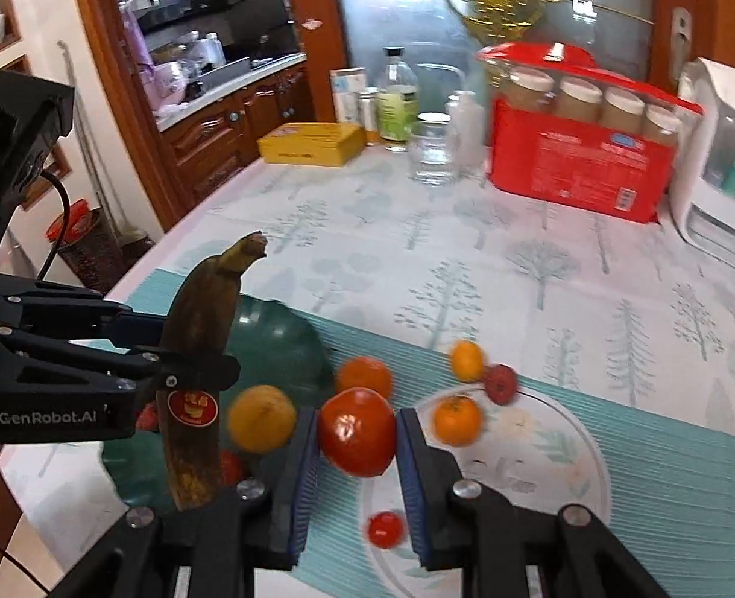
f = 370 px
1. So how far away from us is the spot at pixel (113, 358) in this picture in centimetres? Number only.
10.6
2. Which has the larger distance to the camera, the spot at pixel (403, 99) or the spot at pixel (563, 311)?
spot at pixel (403, 99)
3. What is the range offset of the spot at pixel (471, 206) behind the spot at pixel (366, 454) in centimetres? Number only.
39.1
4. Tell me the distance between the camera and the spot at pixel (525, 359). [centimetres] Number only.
32.1
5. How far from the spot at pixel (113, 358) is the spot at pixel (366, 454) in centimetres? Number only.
9.4
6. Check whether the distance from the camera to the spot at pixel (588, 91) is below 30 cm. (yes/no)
No
